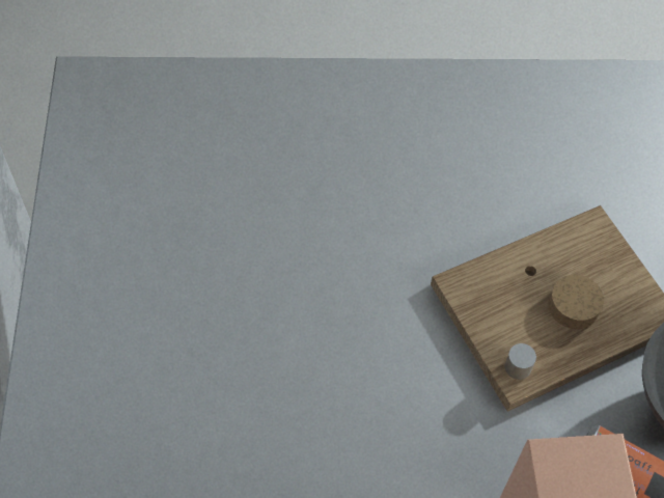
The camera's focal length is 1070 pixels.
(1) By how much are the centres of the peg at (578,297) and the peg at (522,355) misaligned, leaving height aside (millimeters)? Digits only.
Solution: 72
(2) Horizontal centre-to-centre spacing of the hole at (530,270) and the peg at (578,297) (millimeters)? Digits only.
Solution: 45
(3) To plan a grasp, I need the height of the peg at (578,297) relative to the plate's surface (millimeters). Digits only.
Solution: 15
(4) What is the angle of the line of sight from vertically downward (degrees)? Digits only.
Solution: 31
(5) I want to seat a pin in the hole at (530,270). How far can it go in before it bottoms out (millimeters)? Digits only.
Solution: 8
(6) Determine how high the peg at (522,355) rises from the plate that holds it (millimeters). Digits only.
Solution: 20
